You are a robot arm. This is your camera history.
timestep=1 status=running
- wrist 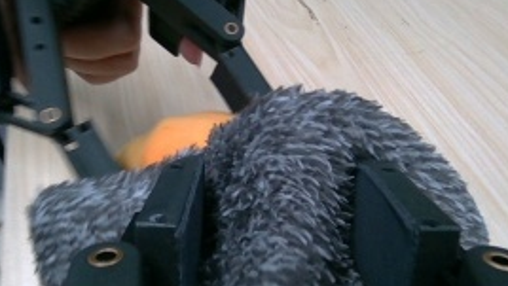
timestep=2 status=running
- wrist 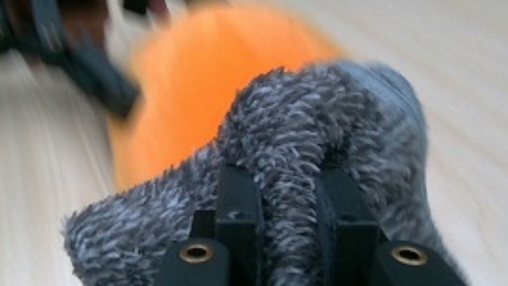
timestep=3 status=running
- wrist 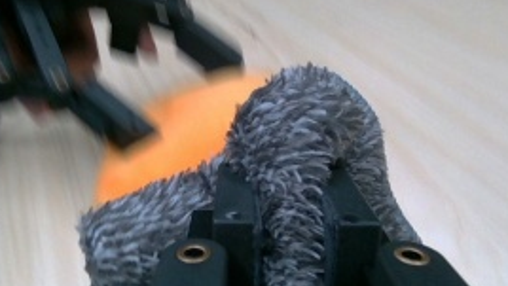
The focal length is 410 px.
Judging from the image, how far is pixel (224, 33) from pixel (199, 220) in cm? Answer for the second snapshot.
10.2
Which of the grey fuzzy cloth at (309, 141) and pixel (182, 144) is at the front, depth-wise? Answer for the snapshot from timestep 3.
grey fuzzy cloth at (309, 141)
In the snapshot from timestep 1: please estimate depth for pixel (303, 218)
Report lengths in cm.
8.1
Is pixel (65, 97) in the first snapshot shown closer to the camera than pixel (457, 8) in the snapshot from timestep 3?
yes
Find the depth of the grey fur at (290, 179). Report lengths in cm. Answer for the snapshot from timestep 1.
8.4
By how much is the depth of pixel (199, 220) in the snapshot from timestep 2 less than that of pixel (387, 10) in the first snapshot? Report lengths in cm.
32.4
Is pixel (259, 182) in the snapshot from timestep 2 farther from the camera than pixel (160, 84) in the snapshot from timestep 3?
no
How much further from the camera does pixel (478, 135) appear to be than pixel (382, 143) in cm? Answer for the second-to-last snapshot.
15.7
